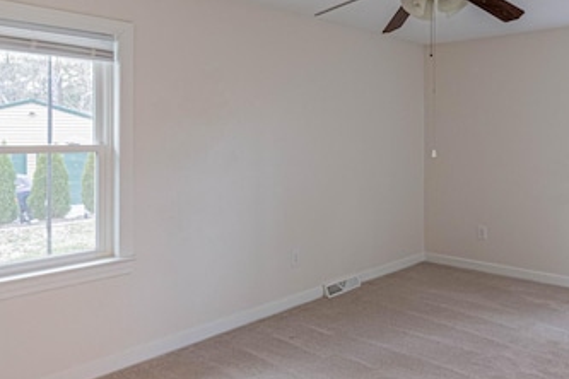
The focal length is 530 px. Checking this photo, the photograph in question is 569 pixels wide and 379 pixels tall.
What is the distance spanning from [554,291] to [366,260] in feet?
5.41

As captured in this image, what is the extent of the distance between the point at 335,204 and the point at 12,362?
8.48 ft

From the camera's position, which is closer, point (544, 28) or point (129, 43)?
point (129, 43)

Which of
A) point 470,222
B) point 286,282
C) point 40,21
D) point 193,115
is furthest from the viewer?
point 470,222

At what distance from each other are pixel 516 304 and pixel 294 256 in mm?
1798

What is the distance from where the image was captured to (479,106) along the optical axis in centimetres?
499

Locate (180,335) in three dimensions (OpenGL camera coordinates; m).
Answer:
(-0.65, -0.93, -3.62)

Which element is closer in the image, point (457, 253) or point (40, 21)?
point (40, 21)

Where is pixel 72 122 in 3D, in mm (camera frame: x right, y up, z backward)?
(-1172, 389, -3124)

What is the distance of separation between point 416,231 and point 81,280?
342 centimetres

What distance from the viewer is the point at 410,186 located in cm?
540

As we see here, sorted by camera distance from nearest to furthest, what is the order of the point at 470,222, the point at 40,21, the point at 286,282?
the point at 40,21, the point at 286,282, the point at 470,222

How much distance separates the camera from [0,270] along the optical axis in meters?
2.92

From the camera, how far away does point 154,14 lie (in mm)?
3303

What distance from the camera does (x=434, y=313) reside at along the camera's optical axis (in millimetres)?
4040

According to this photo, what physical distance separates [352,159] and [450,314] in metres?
1.56

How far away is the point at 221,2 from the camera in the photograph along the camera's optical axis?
3.63 metres

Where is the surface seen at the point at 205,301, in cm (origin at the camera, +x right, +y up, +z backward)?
(-51, -74, -376)

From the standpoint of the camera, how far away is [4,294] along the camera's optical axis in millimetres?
2876

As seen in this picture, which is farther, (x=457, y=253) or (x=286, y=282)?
(x=457, y=253)

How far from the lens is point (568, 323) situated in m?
3.71

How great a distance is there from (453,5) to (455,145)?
2.91 meters

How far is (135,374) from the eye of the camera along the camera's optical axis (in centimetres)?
325
